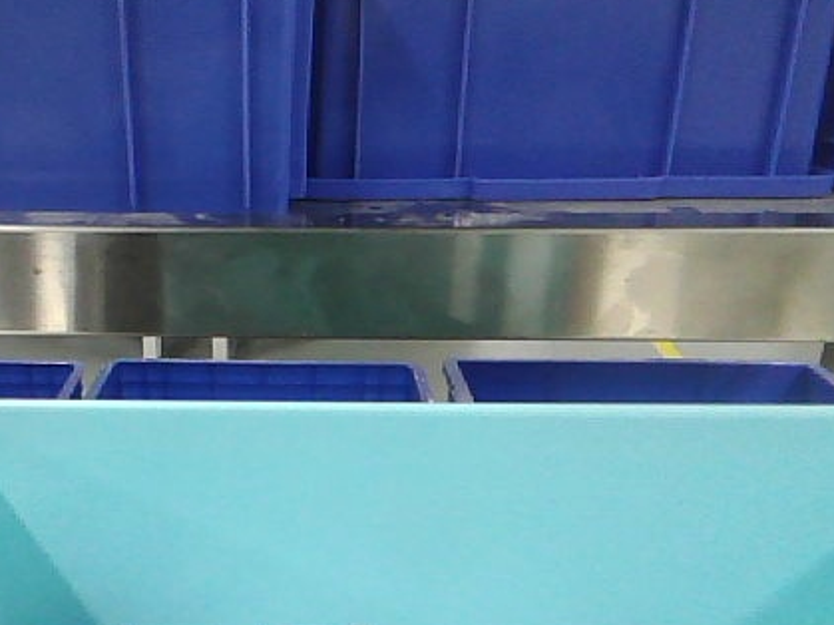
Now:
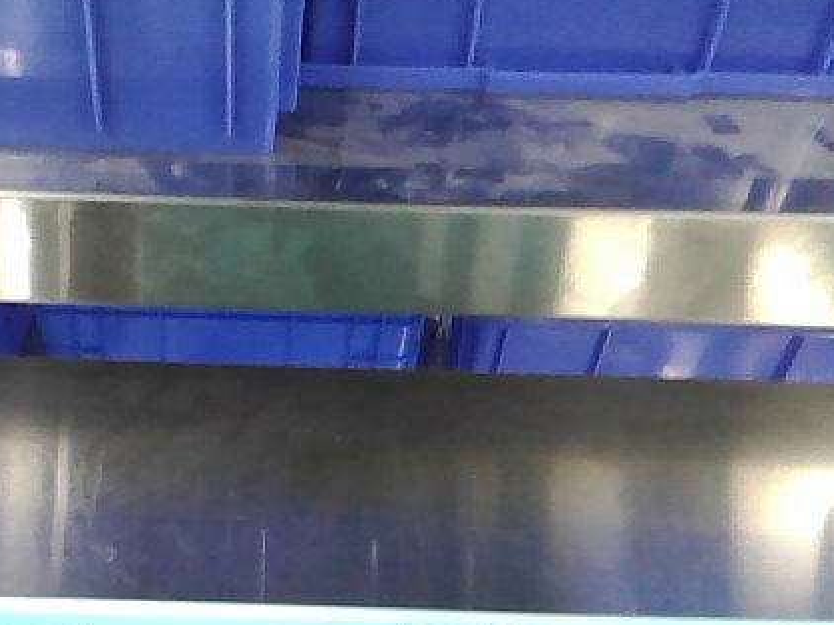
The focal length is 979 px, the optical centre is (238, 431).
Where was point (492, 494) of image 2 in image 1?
hidden
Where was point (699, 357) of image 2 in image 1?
hidden
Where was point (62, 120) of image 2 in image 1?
[100, 196]
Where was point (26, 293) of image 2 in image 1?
[65, 325]
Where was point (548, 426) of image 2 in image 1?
hidden
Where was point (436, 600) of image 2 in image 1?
hidden
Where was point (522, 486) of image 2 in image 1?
hidden
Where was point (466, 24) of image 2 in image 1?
[451, 142]
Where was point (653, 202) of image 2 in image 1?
[626, 225]
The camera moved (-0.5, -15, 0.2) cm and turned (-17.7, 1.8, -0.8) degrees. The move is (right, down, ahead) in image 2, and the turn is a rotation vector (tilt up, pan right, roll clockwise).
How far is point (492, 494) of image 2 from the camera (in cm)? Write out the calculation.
Same point in image 1: hidden, so can't triangulate
Depth ≈ 46.4 cm
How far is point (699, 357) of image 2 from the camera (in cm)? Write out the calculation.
Same point in image 1: hidden, so can't triangulate
Depth ≈ 95.5 cm
